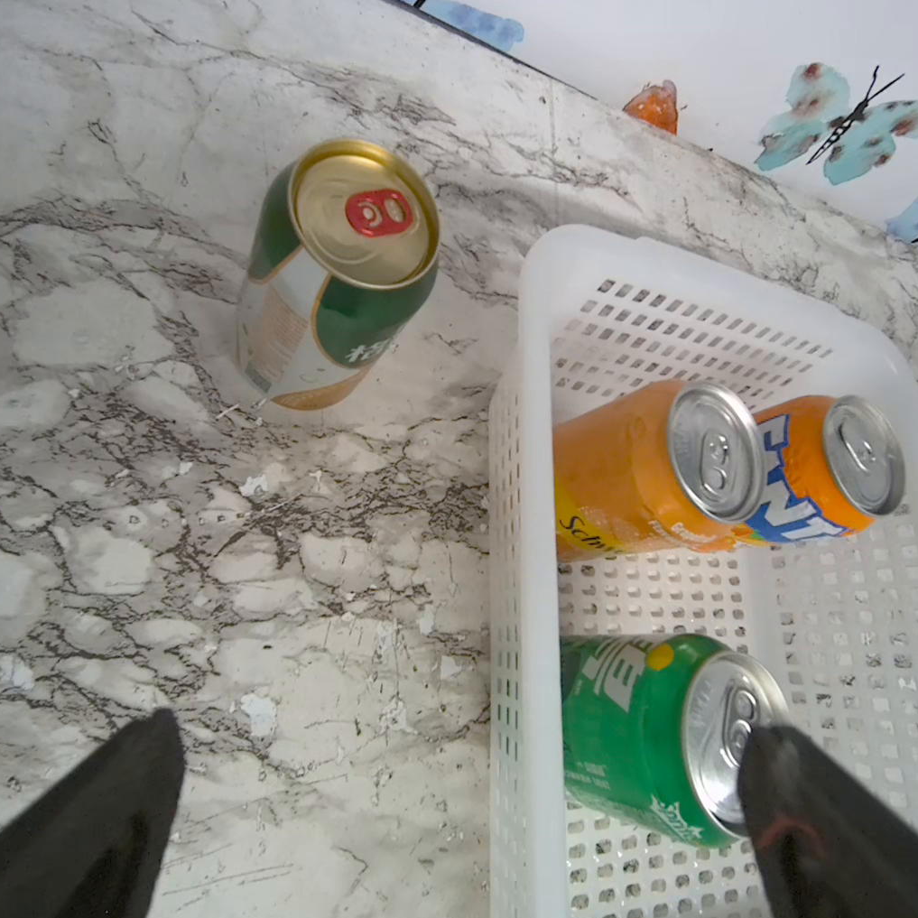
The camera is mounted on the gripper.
What's the sideways direction that gets the gripper in line with the orange can at <658, 462>? Format: JSON
Answer:
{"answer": "right"}
Is the basket at <857, 616> on the right-hand or left-hand side of the bright green can at <663, 700> in this picture? Format: JSON
Answer:
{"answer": "right"}
Which way does the bright green can at <663, 700> have to go in the picture to reach the orange can at <658, 462>? Up or down? Format: JSON
Answer:
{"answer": "up"}
